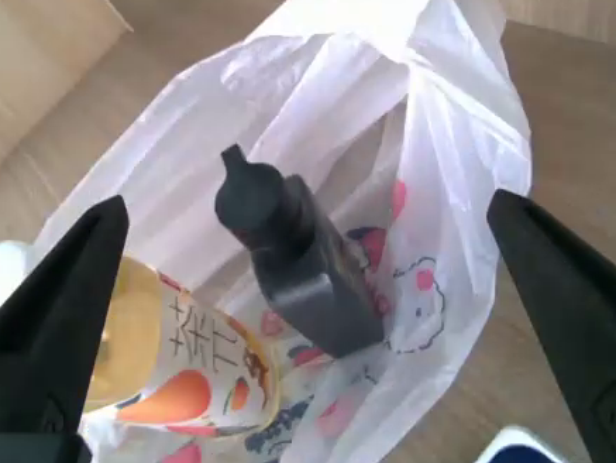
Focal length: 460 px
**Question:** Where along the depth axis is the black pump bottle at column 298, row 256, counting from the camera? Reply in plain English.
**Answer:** The black pump bottle at column 298, row 256 appears at a camera distance of 21.3 centimetres.

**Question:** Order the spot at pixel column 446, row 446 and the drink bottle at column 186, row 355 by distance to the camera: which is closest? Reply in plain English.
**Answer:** Of the spot at pixel column 446, row 446 and the drink bottle at column 186, row 355, the one in front from the camera's view is the drink bottle at column 186, row 355.

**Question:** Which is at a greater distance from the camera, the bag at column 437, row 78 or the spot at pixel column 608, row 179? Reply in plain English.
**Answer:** Out of the bag at column 437, row 78 and the spot at pixel column 608, row 179, the one further from the camera is the spot at pixel column 608, row 179.

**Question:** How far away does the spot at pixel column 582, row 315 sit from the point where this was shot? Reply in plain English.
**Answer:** Seen from the camera, the spot at pixel column 582, row 315 lies at a depth of 8.6 centimetres.

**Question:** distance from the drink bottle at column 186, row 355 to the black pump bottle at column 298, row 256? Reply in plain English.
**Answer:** The drink bottle at column 186, row 355 and the black pump bottle at column 298, row 256 are 6.7 centimetres apart.

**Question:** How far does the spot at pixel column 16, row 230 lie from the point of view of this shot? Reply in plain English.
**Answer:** As far as I can tell, the spot at pixel column 16, row 230 is 47.7 centimetres from the camera.

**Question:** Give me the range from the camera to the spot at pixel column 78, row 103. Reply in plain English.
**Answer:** The camera's distance to the spot at pixel column 78, row 103 comes out to 53.8 centimetres.

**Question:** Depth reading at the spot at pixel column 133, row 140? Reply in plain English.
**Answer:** The camera is separated from the spot at pixel column 133, row 140 by 29.8 centimetres.

